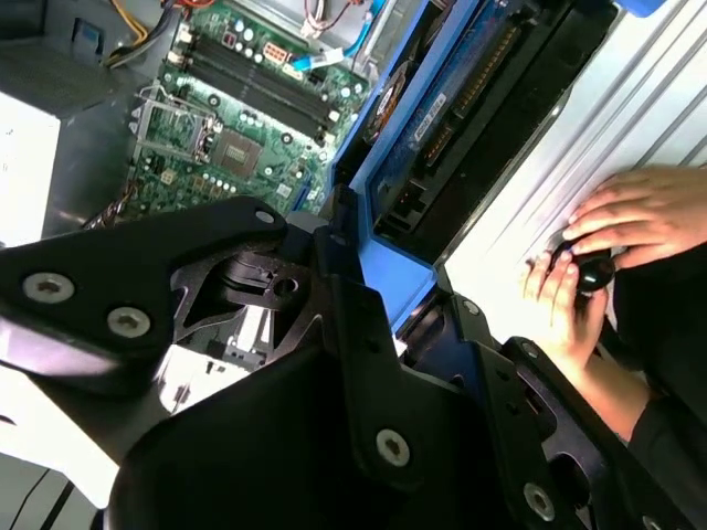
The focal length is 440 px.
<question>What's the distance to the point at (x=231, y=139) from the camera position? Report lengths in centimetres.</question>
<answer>approx. 42.1 centimetres</answer>
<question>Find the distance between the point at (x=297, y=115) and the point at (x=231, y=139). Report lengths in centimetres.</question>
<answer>approx. 7.0 centimetres</answer>
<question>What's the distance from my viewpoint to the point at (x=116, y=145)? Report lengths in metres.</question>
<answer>approx. 0.388 metres</answer>
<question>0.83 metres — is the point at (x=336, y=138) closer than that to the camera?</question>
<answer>yes</answer>
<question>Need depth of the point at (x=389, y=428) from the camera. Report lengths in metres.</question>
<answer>approx. 0.068 metres</answer>
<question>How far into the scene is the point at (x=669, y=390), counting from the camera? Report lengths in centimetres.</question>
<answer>approx. 59.1 centimetres</answer>
